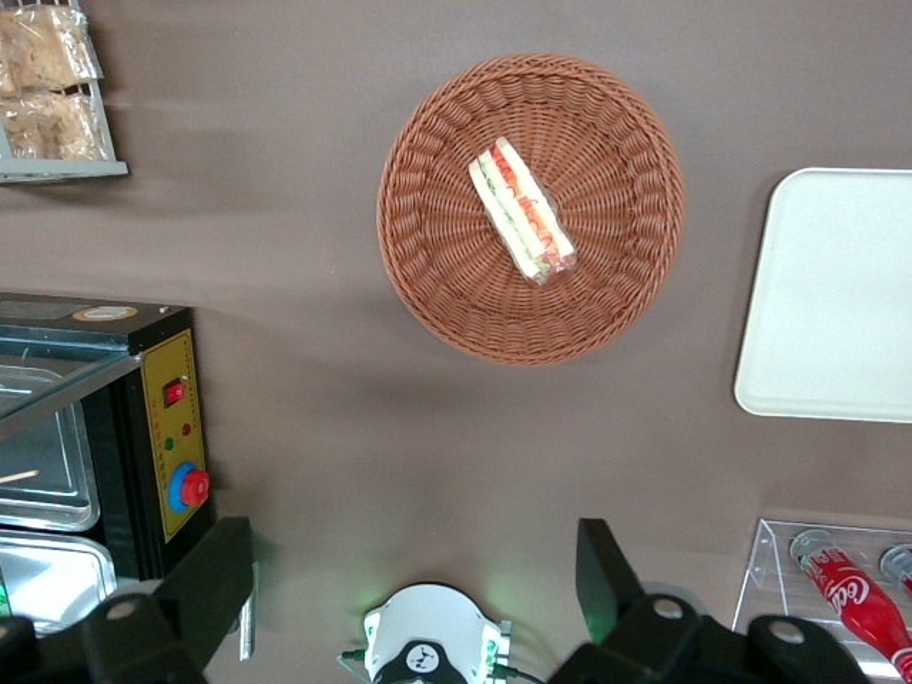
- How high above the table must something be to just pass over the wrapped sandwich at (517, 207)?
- 12.9cm.
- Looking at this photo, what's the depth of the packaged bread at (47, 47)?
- 53.8cm.
